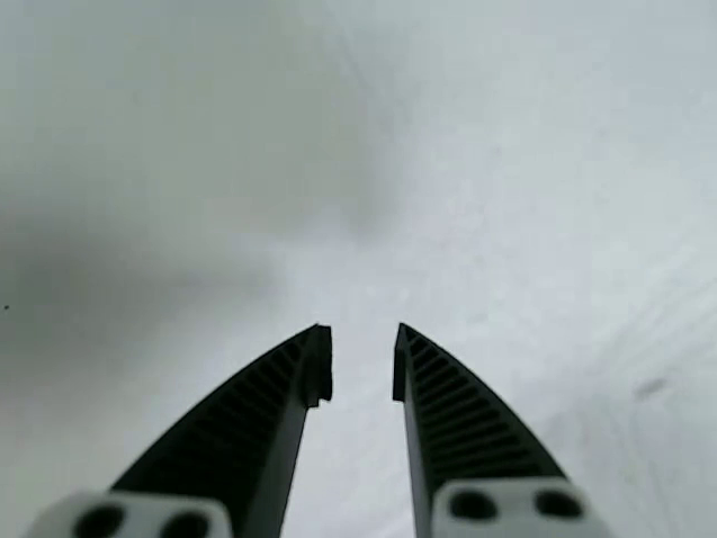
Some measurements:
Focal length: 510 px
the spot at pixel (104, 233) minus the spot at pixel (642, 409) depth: -2 centimeters
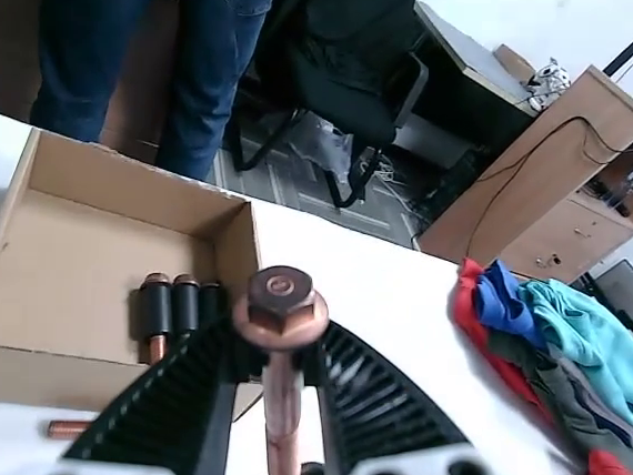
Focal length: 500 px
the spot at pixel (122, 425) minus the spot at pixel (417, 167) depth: -244 centimeters
